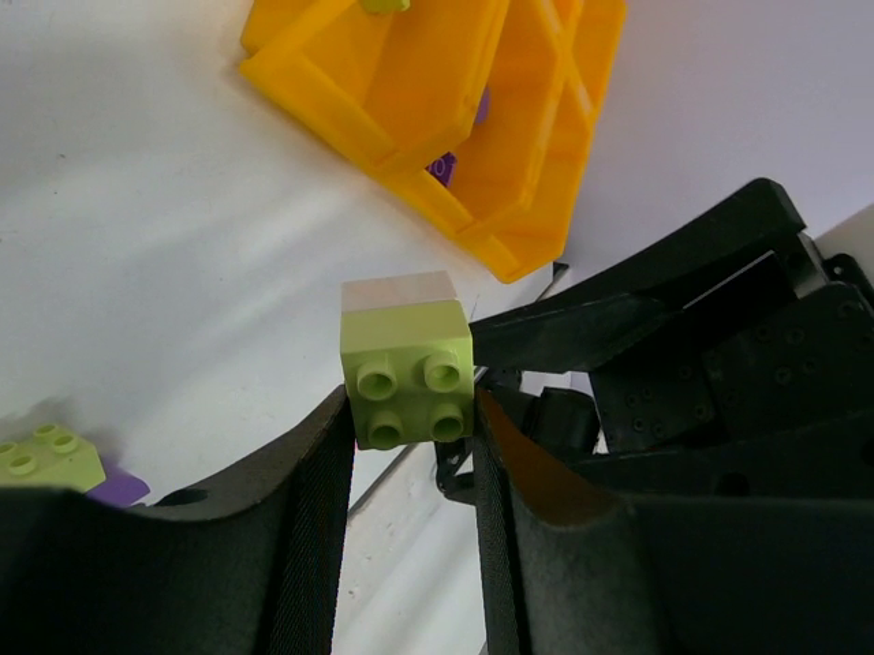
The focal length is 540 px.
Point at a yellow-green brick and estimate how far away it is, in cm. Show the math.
Position in the image: (407, 380)
Edges: (401, 306), (417, 441)
Size in pixels = sqrt((417 - 401)**2 + (441 - 306)**2) = 136 px
True size ~ 3.5 cm
Depth = focal length * true size / size in pixels = 540 * 3.5 / 136 = 13.9 cm
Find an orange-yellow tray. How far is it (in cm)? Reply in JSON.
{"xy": [410, 96], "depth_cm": 34.7}
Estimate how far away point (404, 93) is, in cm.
35.0
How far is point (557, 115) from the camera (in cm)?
51.7
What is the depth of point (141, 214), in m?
0.25
